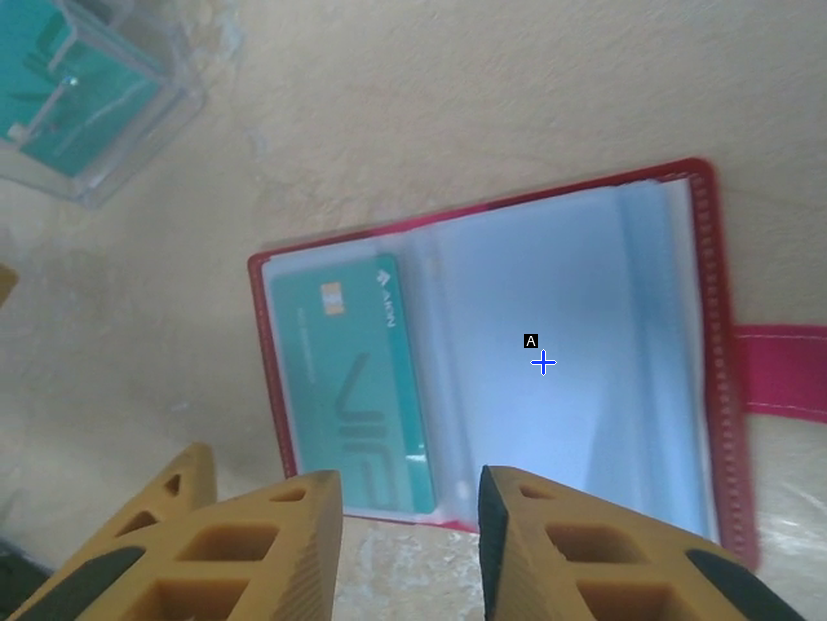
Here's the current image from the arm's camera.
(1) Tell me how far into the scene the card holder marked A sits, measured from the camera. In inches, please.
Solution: 5.6
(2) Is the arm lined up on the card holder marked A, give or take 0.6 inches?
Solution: no
